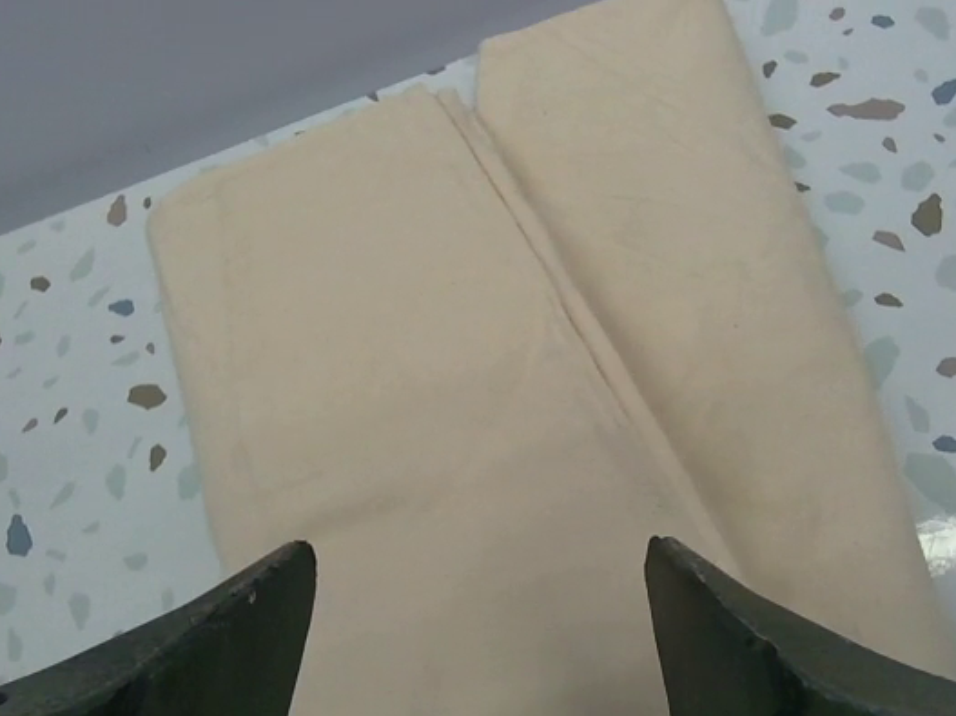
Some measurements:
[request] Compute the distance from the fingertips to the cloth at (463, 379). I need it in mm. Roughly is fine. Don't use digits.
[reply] one hundred fourteen millimetres
